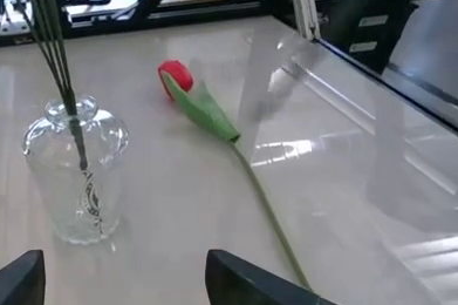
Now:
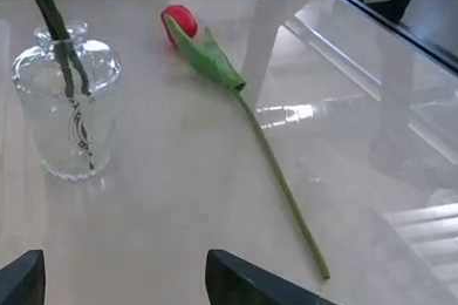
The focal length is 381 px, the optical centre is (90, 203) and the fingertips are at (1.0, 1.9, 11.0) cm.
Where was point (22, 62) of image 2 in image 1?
[33, 133]
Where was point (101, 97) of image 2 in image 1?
[111, 168]
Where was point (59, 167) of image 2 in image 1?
[69, 232]
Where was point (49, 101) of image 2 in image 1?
[61, 172]
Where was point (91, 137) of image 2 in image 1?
[102, 204]
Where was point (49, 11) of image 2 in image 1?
[66, 92]
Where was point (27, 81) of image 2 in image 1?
[37, 152]
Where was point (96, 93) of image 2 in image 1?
[107, 164]
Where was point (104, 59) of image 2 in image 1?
[113, 130]
